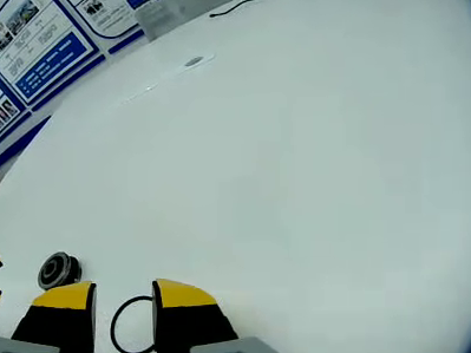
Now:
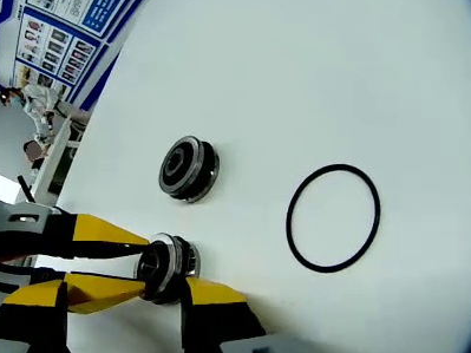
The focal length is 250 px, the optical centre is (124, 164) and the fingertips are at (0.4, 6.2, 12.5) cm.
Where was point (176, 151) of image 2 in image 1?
[52, 261]
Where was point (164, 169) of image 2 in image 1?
[42, 272]
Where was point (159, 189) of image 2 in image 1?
[37, 284]
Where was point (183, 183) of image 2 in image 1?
[53, 284]
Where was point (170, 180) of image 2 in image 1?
[46, 280]
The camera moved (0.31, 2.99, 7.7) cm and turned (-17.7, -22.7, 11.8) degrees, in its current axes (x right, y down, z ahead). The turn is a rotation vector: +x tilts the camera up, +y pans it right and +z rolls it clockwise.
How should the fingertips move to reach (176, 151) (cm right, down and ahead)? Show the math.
Same point in image 1: (52, 261)
Lens distortion: too large to triangulate
Estimated depth ≈ 16.6 cm
Right of the camera = (x - centre x) * depth / focal length = (176 - 124) * 16.6 / 250 = 3.5 cm
Down from the camera = (y - centre y) * depth / focal length = (151 - 164) * 16.6 / 250 = -0.9 cm
Offset = (right, down, depth) - fingertips = (3.5, -0.9, 16.6) - (0.4, 6.2, 12.5) = (3.1, -7.1, 4.1) cm
If I closed now, would that point be between the fingertips? no
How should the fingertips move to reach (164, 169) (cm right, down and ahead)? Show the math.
Same point in image 1: (42, 272)
Lens distortion: too large to triangulate
Estimated depth ≈ 17.5 cm
Right of the camera = (x - centre x) * depth / focal length = (164 - 124) * 17.5 / 250 = 2.8 cm
Down from the camera = (y - centre y) * depth / focal length = (169 - 164) * 17.5 / 250 = 0.3 cm
Offset = (right, down, depth) - fingertips = (2.8, 0.3, 17.5) - (0.4, 6.2, 12.5) = (2.4, -5.9, 5.0) cm
If I closed now, would that point be between the fingertips? no
